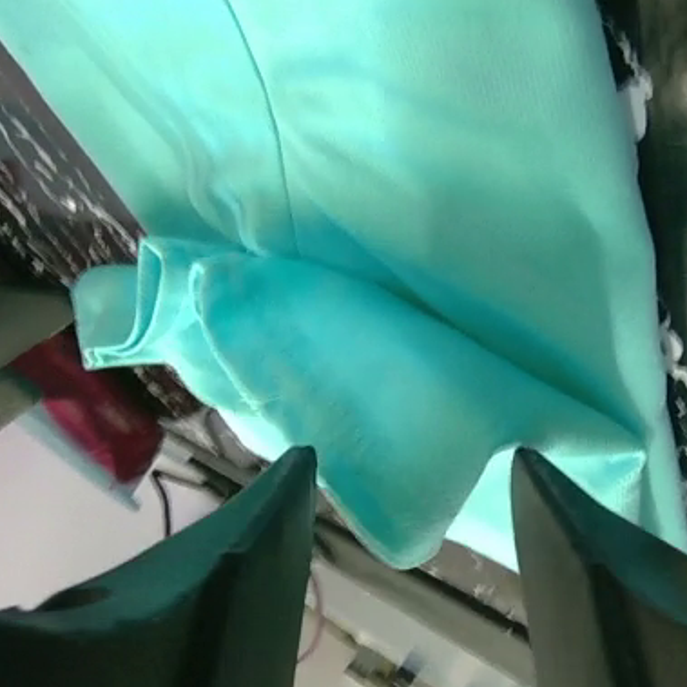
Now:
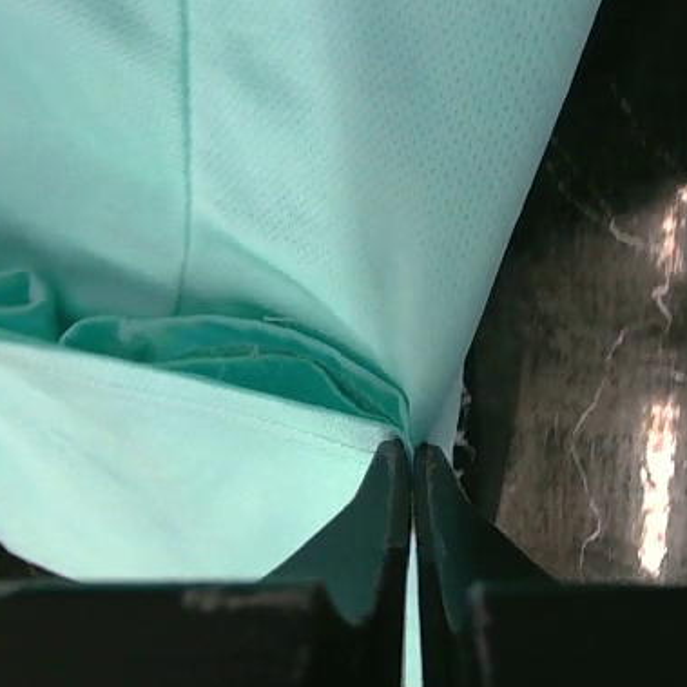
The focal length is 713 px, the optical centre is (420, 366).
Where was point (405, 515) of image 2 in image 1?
on the gripper
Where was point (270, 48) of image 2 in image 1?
[518, 117]
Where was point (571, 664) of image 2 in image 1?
on the gripper
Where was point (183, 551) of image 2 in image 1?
hidden
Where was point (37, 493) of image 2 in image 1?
hidden
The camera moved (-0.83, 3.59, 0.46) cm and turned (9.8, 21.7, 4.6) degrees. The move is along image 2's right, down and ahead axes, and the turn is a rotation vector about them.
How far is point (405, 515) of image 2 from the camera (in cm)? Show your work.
Match in image 1: it moves with the camera, so can't triangulate
Depth ≈ 10.4 cm
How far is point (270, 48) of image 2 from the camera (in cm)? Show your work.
Match in image 1: (518, 117)
Lens distortion: small
With the camera's turn undone = (518, 117) rotated by (-9.8, -21.7, -4.6) degrees = (230, 248)
Disparity in y = 248 - 48 = 200 px
Pixels from centre = 248 - 366 = -118 px
Depth = (focal length * move down - pixels from centre * move ahead) / disparity = (713 * 3.59 - (-118) * 0.46) / 200 = (2559.67 - (-54.28)) / 200 = 2613.95 / 200 = 13.1 cm
